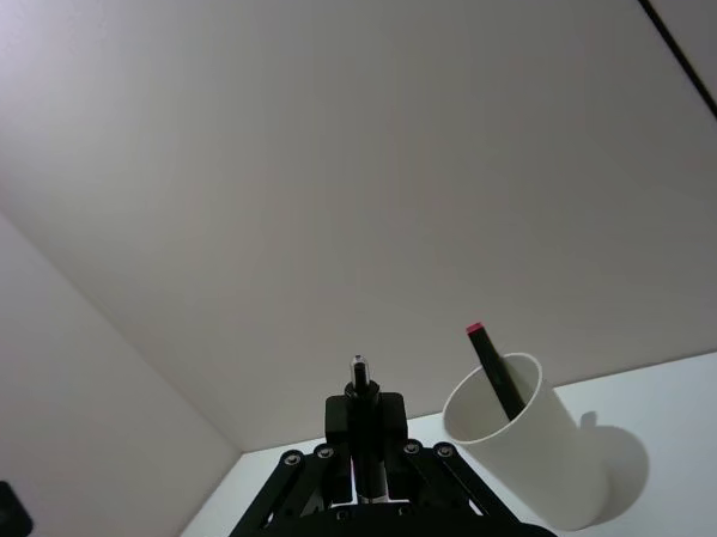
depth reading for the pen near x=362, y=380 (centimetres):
15.5
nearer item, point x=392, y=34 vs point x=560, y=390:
point x=392, y=34
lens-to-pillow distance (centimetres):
can't see any pillow
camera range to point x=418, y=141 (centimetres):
39.7
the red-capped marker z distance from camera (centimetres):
36.4
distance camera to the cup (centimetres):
30.3
